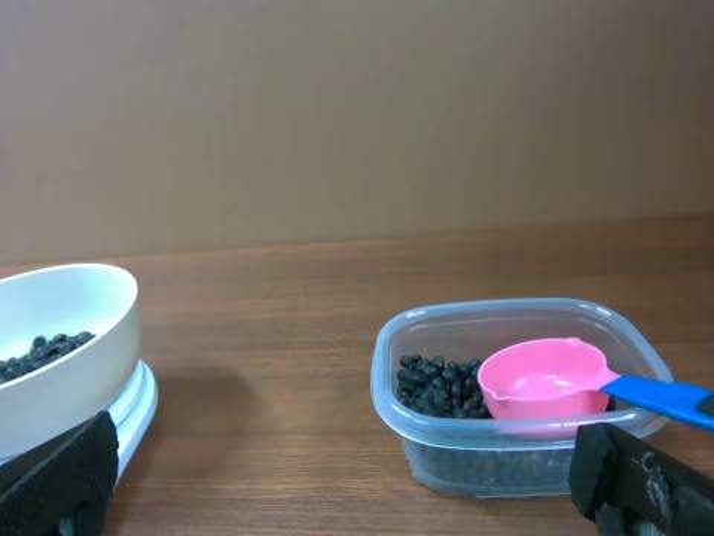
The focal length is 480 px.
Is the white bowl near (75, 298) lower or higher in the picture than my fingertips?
higher
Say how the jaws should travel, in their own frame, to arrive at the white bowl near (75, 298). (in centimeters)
left by 23.0; down by 11.6; forward by 27.5
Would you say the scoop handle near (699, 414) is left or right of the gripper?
right
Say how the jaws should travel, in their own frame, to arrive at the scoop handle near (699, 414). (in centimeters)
right by 14.5; down by 6.8; forward by 8.6
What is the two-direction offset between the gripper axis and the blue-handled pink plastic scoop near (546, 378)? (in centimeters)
right by 11.8; down by 11.3
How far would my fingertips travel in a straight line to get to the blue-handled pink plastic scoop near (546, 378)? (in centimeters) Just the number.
23.4
